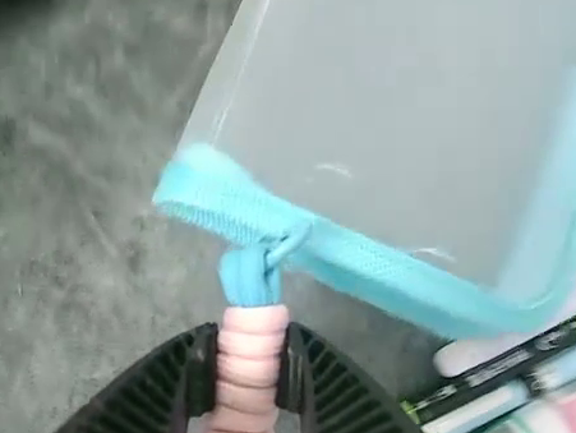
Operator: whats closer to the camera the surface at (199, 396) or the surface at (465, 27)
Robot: The surface at (199, 396).
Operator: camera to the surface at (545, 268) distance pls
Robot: 217 mm.
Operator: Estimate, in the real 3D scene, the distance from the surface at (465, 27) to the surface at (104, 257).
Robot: 158 mm.
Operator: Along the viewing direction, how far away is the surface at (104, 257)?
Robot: 199 mm.
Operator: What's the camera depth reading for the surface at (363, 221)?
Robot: 216 mm.
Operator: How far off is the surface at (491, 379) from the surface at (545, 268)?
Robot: 47 mm.
